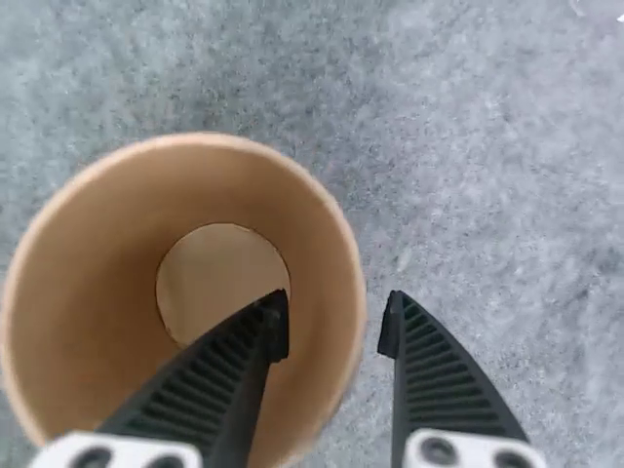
(1) please estimate depth for the spot at [189, 102]
Answer in a sentence.
Solution: The range from the camera to the spot at [189, 102] is 7.0 inches.
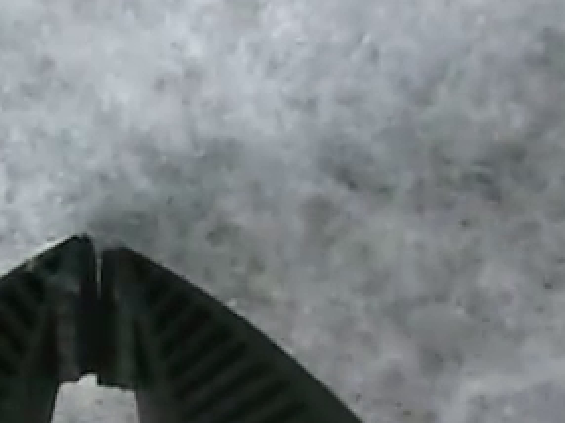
(2) please estimate depth for the spot at [52, 54]
Answer in a sentence.
Solution: The range from the camera to the spot at [52, 54] is 4.3 inches.
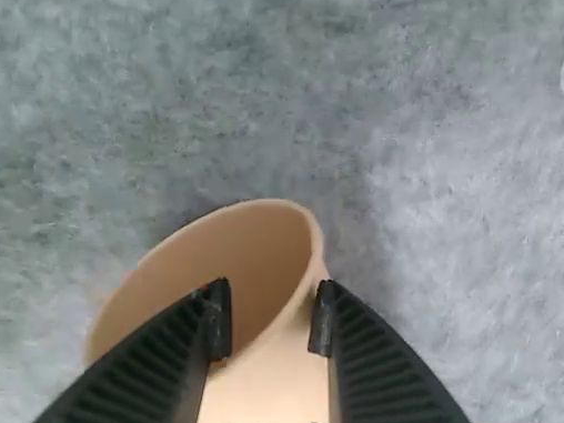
(3) please estimate depth for the spot at [343, 84]
Answer in a sentence.
Solution: The range from the camera to the spot at [343, 84] is 6.4 inches.
